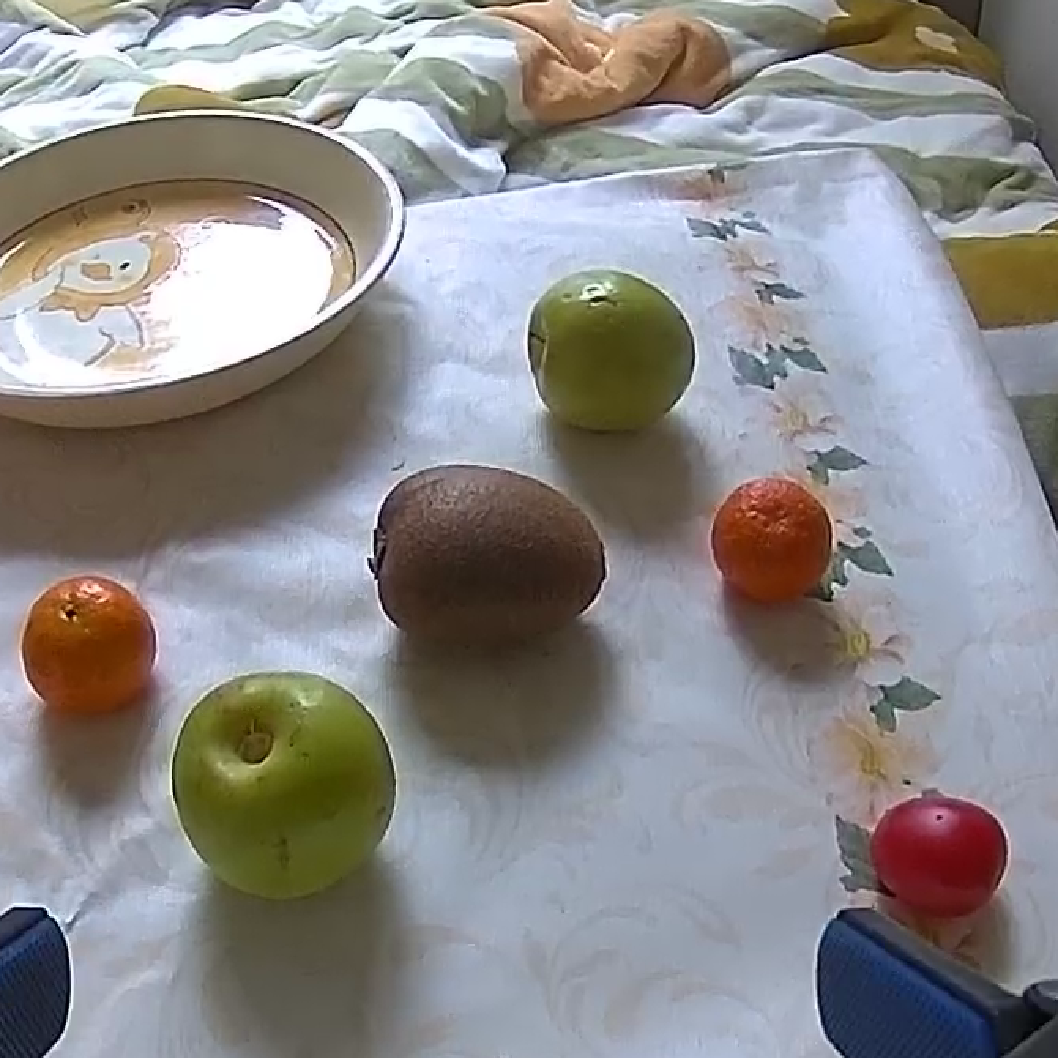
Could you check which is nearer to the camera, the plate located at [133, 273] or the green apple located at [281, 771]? The green apple, it seems.
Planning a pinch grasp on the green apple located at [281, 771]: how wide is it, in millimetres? Probably around 50 millimetres.
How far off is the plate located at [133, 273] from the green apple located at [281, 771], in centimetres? I'd say 26.9 centimetres.
